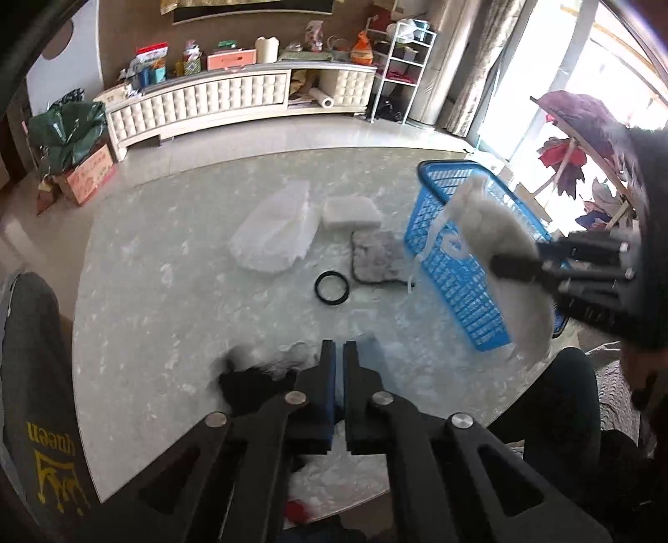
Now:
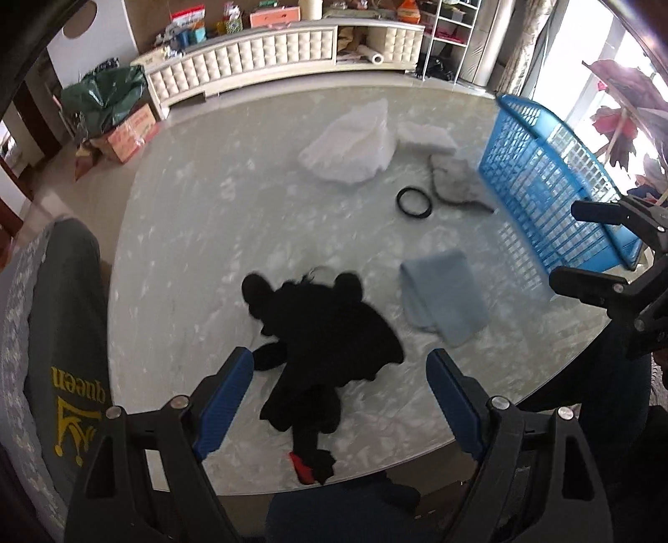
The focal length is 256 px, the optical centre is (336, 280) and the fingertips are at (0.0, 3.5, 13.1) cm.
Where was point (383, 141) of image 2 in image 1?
[303, 226]
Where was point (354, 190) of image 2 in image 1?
[276, 278]
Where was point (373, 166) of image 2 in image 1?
[291, 256]
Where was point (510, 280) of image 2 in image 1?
[430, 352]
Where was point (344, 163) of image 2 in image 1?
[264, 255]
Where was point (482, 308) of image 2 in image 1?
[395, 386]
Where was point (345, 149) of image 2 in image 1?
[265, 240]
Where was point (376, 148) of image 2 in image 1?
[295, 236]
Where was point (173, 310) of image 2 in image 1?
[127, 388]
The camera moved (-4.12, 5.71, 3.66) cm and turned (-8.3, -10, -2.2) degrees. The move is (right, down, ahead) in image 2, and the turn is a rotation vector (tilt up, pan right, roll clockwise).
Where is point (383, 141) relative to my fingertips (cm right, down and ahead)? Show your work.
Match in image 1: (303, 226)
Lens distortion: too large to triangulate
Depth by eye ≈ 28.3 cm
Right of the camera ≈ 5.9 cm
Down from the camera ≈ -17.3 cm
Offset = (right, down, depth) - fingertips = (5.9, -17.3, 28.3) - (0.0, 3.5, 13.1) = (5.9, -20.8, 15.2) cm
Between the fingers? no
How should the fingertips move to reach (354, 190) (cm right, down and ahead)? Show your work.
Match in image 1: (276, 278)
Lens distortion: too large to triangulate
Depth by eye ≈ 30.4 cm
Right of the camera ≈ 2.2 cm
Down from the camera ≈ -11.1 cm
Offset = (right, down, depth) - fingertips = (2.2, -11.1, 30.4) - (0.0, 3.5, 13.1) = (2.2, -14.6, 17.3) cm
Between the fingers? no
